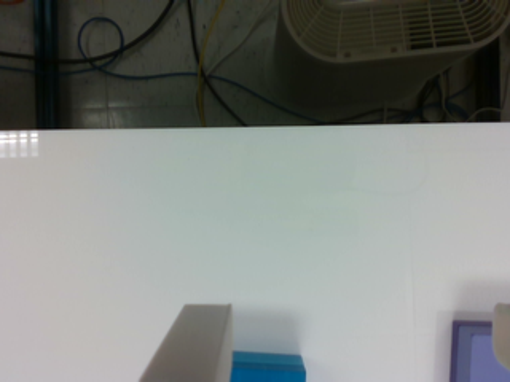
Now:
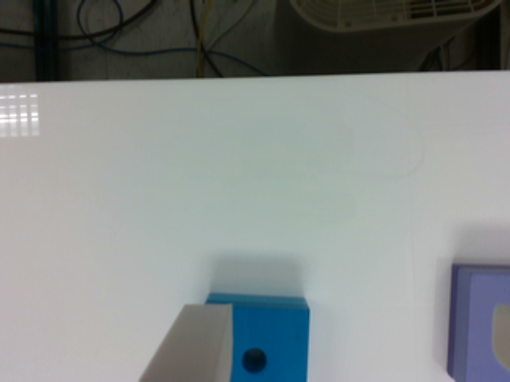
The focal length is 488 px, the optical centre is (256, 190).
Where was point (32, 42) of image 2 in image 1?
[33, 65]
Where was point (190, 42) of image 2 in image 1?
[190, 66]
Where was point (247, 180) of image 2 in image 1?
[242, 232]
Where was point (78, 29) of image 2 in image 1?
[79, 53]
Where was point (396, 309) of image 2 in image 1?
[394, 367]
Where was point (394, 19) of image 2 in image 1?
[393, 50]
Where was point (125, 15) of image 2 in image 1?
[126, 39]
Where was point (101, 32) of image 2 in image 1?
[101, 56]
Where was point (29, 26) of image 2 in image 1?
[30, 49]
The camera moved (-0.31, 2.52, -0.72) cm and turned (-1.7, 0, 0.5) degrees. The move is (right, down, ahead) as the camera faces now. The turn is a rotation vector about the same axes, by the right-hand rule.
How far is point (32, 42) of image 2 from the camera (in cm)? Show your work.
Same point in image 1: (33, 65)
Lens distortion: small
Corrected for the turn = (33, 65) rotated by (1.7, 0, -0.5) degrees = (30, 51)
Disparity in y = 51 - 42 = 9 px, too small to triangulate
Depth ≈ 123.7 cm
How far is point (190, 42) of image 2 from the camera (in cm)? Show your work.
Same point in image 1: (190, 66)
Lens distortion: small
Corrected for the turn = (190, 66) rotated by (1.7, 0, -0.5) degrees = (188, 51)
Disparity in y = 51 - 42 = 9 px, too small to triangulate
Depth ≈ 124.5 cm
